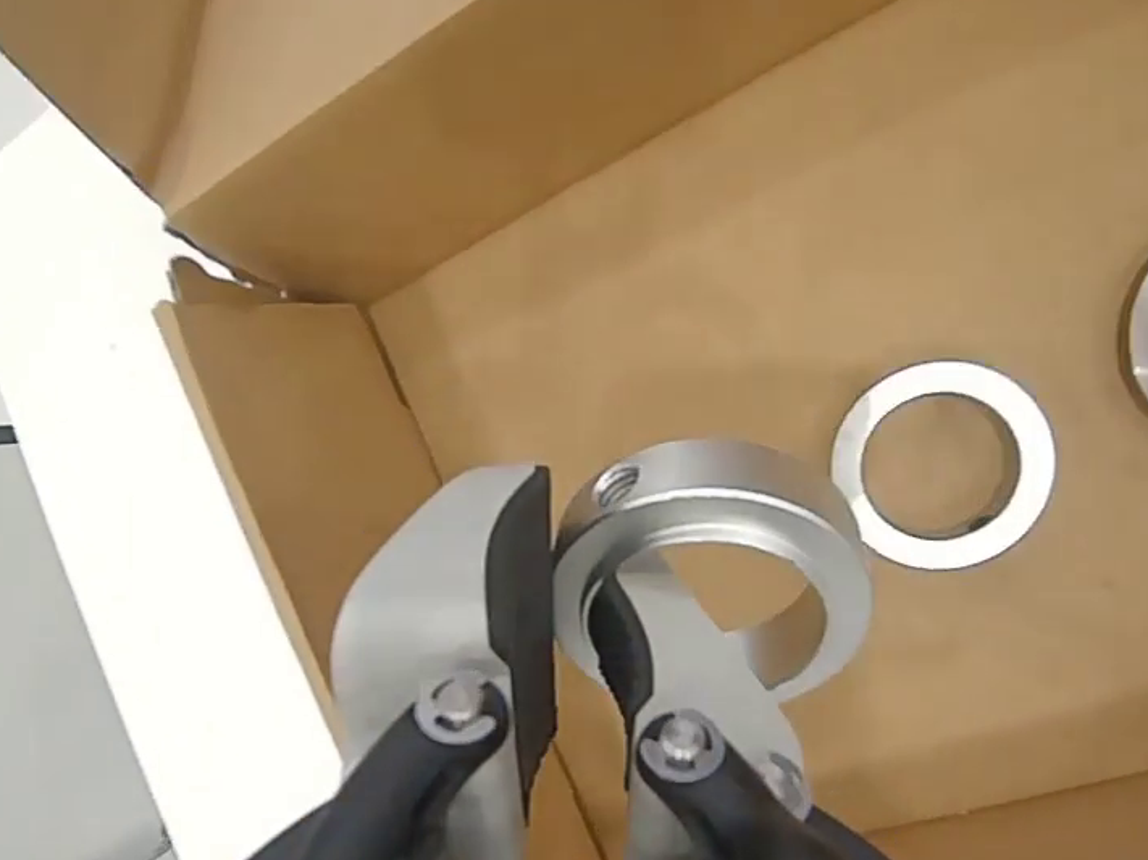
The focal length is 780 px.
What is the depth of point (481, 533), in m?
0.095
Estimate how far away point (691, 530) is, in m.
0.114
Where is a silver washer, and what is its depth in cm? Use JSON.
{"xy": [995, 531], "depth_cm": 18.1}
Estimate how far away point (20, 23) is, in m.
0.170
